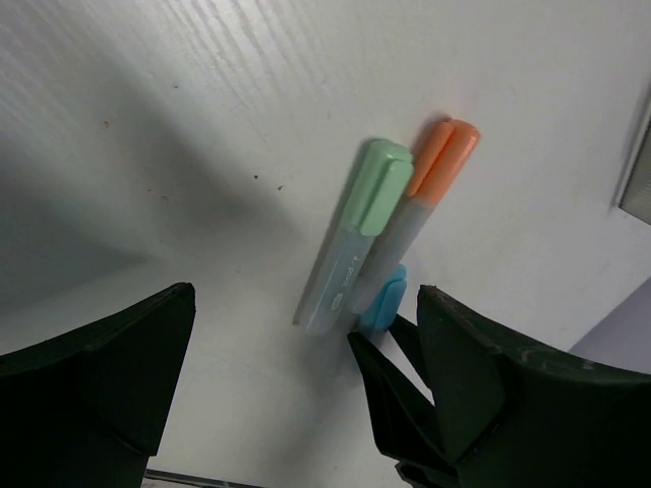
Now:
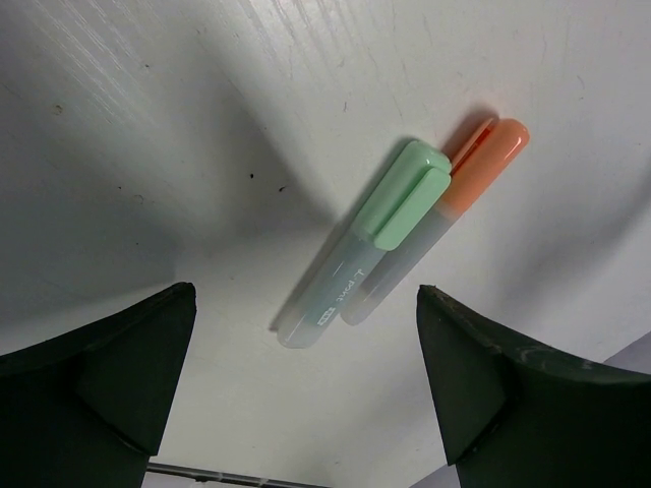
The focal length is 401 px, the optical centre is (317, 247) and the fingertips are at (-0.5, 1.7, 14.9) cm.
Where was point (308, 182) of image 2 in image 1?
[301, 181]
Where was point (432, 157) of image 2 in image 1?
[392, 151]
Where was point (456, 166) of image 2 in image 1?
[423, 161]
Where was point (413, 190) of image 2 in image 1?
[382, 181]
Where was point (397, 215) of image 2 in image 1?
[377, 204]
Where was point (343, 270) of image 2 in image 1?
[342, 259]
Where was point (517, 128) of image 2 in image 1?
[468, 128]
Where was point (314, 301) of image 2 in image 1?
[324, 291]
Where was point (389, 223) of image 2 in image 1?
[369, 212]
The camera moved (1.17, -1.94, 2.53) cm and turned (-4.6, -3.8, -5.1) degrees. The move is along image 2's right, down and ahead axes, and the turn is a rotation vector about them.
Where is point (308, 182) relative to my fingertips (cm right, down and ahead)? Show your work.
In image 1: (301, 181)
Lens distortion: small
Corrected for the turn = (301, 181) rotated by (4.6, 3.8, 5.1) degrees = (335, 147)
Parallax in y = 147 - 182 = -35 px
Pixels from centre = 147 - 247 = -100 px
Depth = (focal length × move down - pixels from centre × move ahead) / parallax = (401 × (-1.94) - (-100) × 2.53) / (-35) = (-777.94 - (-253)) / (-35) = -524.94 / (-35) = 15.0 cm
Right of the camera = (x - centre x) × depth / focal length = (308 - 317) × 15.0 / 401 = -0.3 cm
Down from the camera = (y - centre y) × depth / focal length = (182 - 247) × 15.0 / 401 = -2.4 cm
From the fingertips = (right, down, depth) - fingertips = (-0.3, -2.4, 15.0) - (-0.5, 1.7, 14.9) = (0.2, -4.1, 0.1) cm
Between the fingers? no
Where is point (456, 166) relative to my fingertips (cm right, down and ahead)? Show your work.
In image 1: (423, 161)
Lens distortion: small
Corrected for the turn = (423, 161) rotated by (4.6, 3.8, 5.1) degrees = (464, 136)
Parallax in y = 136 - 166 = -30 px
Pixels from centre = 136 - 247 = -111 px
Depth = (focal length × move down - pixels from centre × move ahead) / parallax = (401 × (-1.94) - (-111) × 2.53) / (-30) = (-777.94 - (-280.83)) / (-30) = -497.11 / (-30) = 16.6 cm
Right of the camera = (x - centre x) × depth / focal length = (456 - 317) × 16.6 / 401 = 5.8 cm
Down from the camera = (y - centre y) × depth / focal length = (166 - 247) × 16.6 / 401 = -3.4 cm
From the fingertips = (right, down, depth) - fingertips = (5.8, -3.4, 16.6) - (-0.5, 1.7, 14.9) = (6.3, -5.1, 1.7) cm
Between the fingers? no
